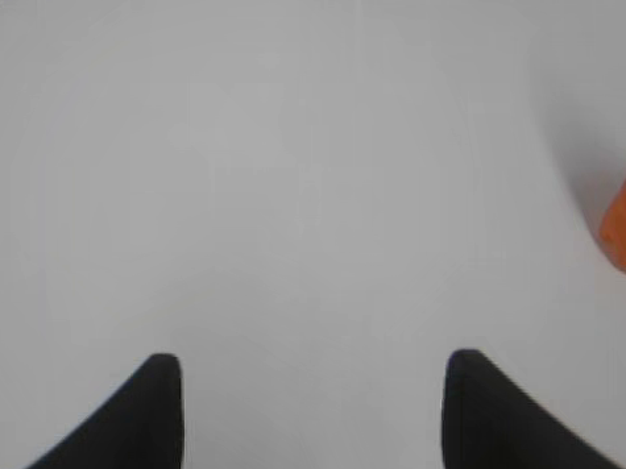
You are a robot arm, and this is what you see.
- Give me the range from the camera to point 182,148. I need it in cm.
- 46.9 cm
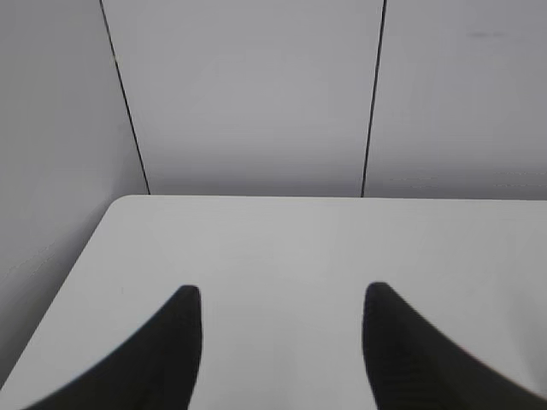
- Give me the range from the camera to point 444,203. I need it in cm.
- 58.9 cm
